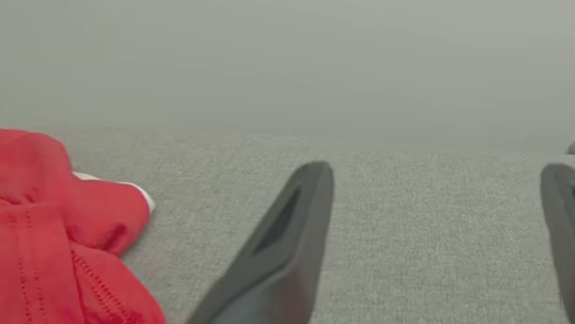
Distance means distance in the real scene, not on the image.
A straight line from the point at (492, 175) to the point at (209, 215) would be 18.4 centimeters long.
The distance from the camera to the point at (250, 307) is 7.7 centimeters.
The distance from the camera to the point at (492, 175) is 36.3 centimeters.
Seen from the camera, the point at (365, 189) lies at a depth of 35.5 centimeters.
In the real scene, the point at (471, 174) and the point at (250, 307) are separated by 31.6 centimeters, point to point.
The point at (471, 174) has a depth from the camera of 36.5 centimeters.
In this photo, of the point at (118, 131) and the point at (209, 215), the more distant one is the point at (118, 131).
